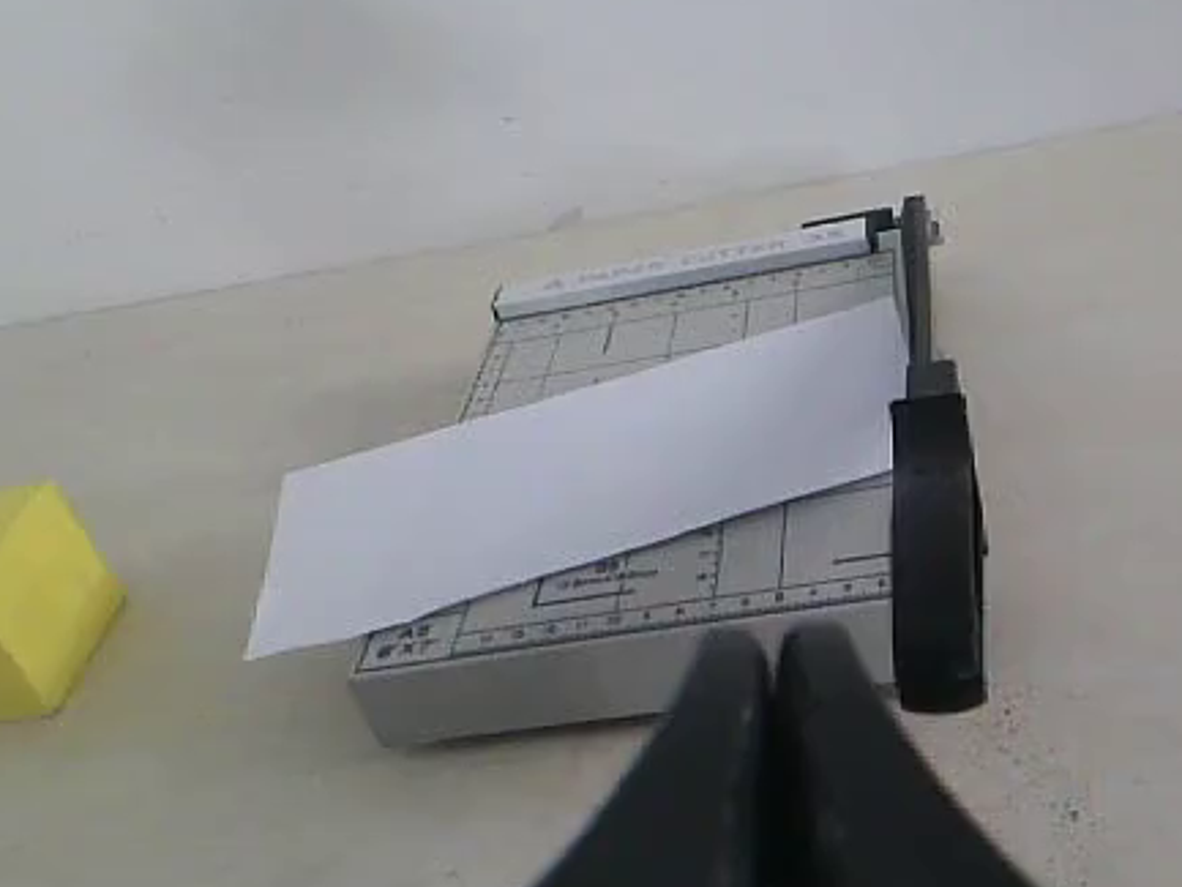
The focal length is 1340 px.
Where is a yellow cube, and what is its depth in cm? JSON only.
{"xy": [1, 599], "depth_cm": 46.8}
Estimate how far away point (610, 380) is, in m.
0.51
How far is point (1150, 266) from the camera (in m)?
0.55
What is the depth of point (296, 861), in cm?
39.8
